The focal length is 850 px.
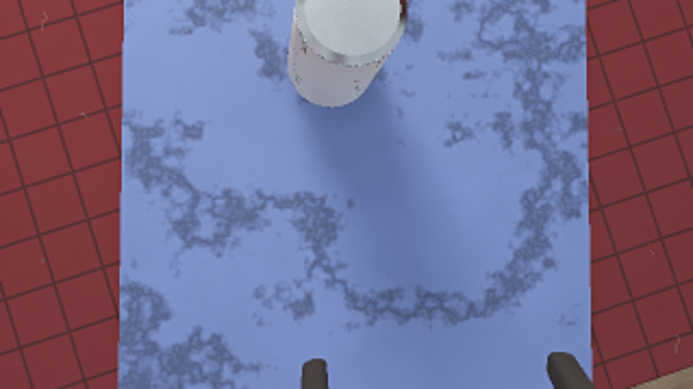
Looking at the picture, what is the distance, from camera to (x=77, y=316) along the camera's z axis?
50.9cm

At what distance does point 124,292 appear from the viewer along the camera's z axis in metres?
0.510

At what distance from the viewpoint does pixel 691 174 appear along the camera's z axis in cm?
55.1

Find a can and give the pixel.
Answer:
[344, 29]

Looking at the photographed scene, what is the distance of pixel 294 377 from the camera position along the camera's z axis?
0.518 metres

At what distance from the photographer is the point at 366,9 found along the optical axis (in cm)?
39.7
